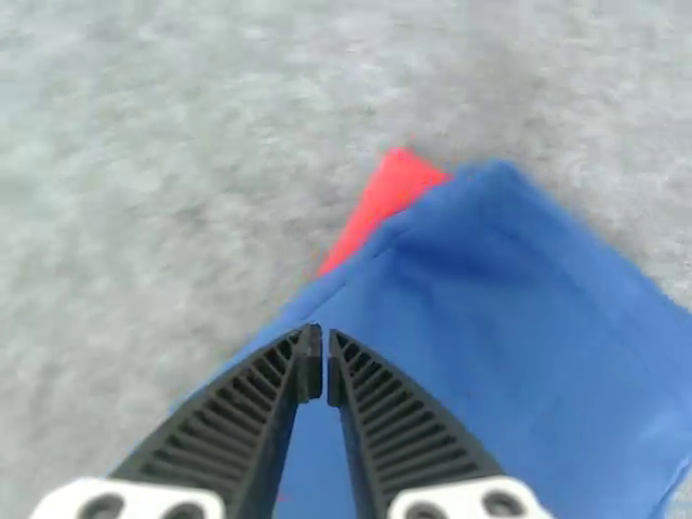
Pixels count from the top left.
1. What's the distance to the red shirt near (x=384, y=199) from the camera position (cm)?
Close to 24 cm.
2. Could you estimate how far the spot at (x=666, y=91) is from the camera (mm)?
Depth: 289 mm.
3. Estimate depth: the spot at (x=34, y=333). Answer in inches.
About 8 in from the camera.
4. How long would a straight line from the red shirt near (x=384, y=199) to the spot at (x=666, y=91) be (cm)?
It comes to 19 cm.
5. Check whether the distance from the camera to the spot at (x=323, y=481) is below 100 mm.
no
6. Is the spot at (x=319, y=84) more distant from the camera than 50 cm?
no
